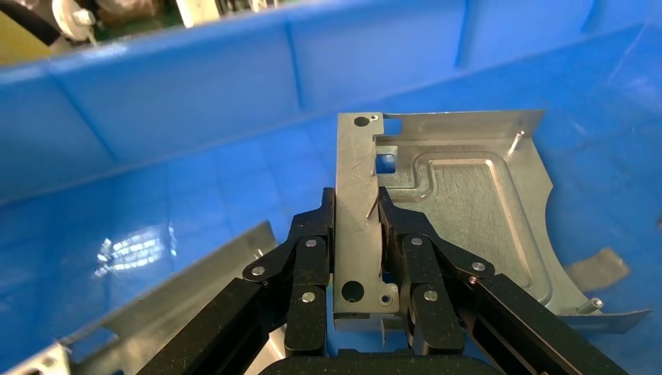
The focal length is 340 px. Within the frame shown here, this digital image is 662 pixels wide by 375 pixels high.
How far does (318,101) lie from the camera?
32.0 centimetres

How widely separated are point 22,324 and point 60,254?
0.051 metres

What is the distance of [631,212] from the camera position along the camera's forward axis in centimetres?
25.0

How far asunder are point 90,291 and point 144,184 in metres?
0.094

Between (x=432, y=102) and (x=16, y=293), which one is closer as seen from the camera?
(x=16, y=293)

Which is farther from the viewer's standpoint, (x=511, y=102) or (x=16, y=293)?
(x=511, y=102)

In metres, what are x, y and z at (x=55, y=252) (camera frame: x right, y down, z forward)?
(-0.210, 0.047, 0.256)

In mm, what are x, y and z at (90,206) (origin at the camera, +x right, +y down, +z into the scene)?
(-202, 12, 281)

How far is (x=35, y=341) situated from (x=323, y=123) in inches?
10.47

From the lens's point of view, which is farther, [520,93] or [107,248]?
[520,93]

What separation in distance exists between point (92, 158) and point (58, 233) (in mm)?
65

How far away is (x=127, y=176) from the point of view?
0.298 meters

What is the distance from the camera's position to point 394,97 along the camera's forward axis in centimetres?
34.5

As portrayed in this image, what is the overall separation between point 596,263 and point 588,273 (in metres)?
0.011

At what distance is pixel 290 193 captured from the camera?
27.6 cm

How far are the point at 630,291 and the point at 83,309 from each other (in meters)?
0.360

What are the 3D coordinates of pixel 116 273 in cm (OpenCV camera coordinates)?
(-15.5, 5.9, 24.3)

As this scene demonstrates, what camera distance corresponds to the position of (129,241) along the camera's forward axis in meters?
0.258

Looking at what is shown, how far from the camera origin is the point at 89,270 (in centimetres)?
24.6

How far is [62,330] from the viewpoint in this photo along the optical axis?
0.726 ft

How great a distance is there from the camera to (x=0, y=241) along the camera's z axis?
0.266m
